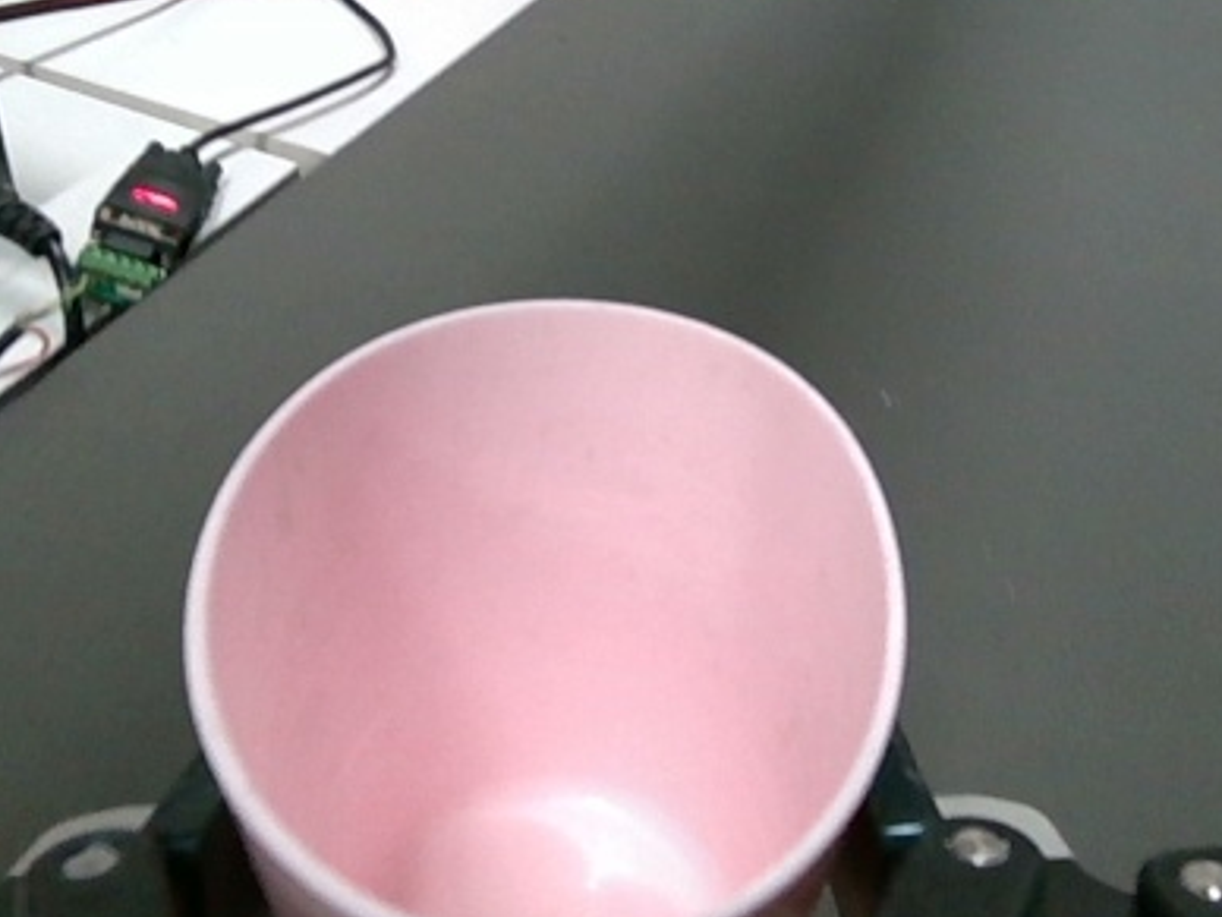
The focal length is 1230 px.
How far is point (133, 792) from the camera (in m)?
0.281
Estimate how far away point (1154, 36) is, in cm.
72.3
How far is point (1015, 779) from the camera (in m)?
0.308
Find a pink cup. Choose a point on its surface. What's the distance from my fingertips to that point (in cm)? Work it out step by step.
Where the fingertips would meet: at (566, 781), depth ~ 16.4 cm
Pink cup: at (546, 606), depth ~ 16.0 cm
Ahead = object depth - fingertip depth = 16.0 - 16.4 = -0.4 cm
Right of the fingertips ~ -0.2 cm
Down from the fingertips ~ -2.5 cm
Distance = sqrt(ahead**2 + right**2 + down**2) = sqrt((-0.4)**2 + (-0.2)**2 + (-2.5)**2) = 2.5 cm
